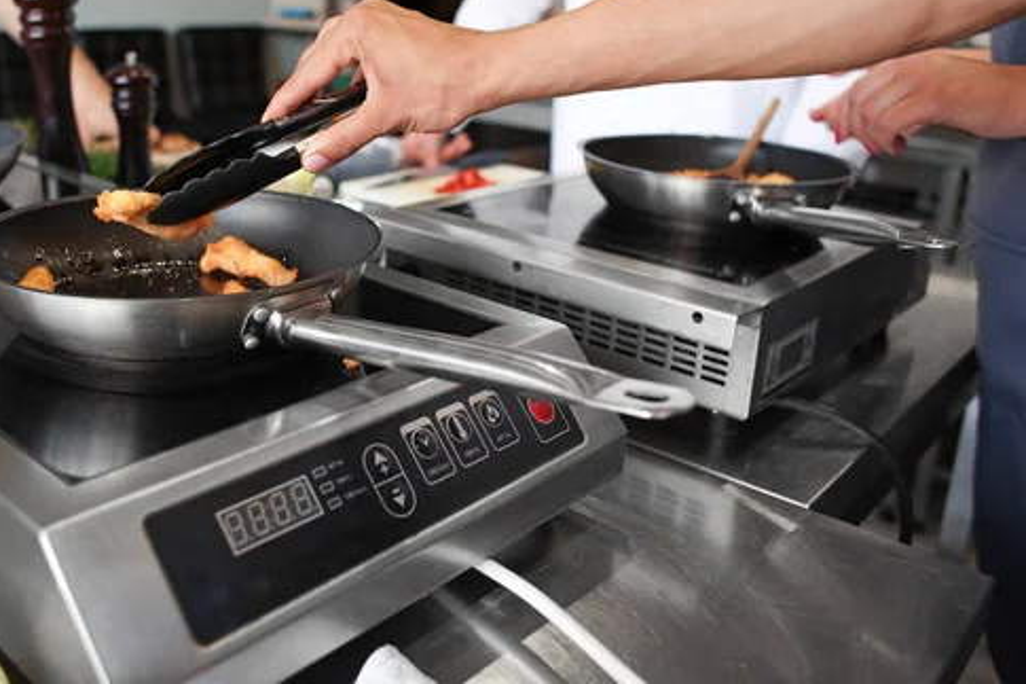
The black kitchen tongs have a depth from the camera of 82.5 cm.
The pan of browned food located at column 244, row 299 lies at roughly 74.2 cm from the camera.
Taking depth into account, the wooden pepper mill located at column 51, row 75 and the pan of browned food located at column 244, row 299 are 56.3 cm apart.
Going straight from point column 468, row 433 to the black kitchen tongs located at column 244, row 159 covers 21.6 cm.
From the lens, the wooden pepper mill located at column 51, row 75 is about 122.1 cm away.
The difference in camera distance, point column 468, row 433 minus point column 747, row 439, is -23.4 cm.
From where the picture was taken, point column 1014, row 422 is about 112.0 cm away.
